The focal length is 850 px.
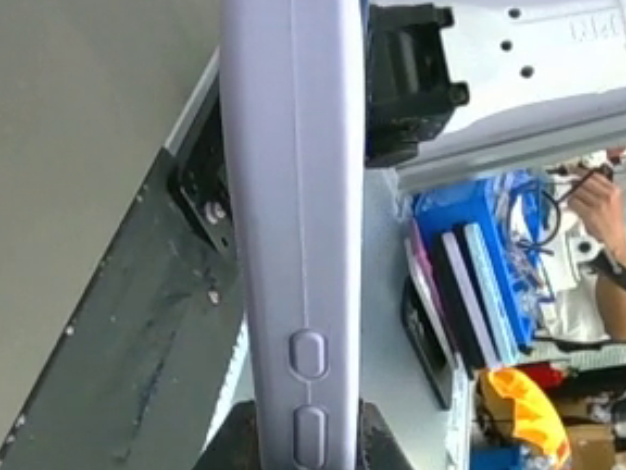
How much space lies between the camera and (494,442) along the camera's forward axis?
3.061 m

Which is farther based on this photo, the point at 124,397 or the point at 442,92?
the point at 442,92

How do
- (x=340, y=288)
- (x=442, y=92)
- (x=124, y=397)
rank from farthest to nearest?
1. (x=442, y=92)
2. (x=124, y=397)
3. (x=340, y=288)

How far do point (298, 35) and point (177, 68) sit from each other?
47.2 cm

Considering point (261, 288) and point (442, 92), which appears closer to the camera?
point (261, 288)

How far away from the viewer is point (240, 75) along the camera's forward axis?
80mm

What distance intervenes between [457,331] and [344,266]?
82.3 cm

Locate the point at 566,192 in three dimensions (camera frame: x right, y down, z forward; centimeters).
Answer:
(34.8, -5.7, 118.2)

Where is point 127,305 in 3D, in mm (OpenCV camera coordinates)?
(-94, 36, 429)

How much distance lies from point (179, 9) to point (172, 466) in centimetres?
29.2

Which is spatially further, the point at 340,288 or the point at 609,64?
the point at 609,64

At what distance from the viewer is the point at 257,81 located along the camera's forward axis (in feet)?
0.262

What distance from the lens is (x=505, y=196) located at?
1003 millimetres

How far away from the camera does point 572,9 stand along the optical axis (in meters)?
0.512

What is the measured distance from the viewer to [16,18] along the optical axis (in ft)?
1.320

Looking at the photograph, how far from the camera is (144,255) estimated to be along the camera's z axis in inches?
17.93

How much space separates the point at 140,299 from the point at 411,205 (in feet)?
1.818

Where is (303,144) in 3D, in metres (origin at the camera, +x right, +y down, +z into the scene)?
(-0.001, -0.008, 0.082)

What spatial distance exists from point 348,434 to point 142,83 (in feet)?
1.388

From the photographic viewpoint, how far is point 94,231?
421 millimetres

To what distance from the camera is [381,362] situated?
75.9 centimetres

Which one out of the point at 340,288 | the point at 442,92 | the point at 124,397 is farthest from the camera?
the point at 442,92

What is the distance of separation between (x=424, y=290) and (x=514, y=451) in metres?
2.304
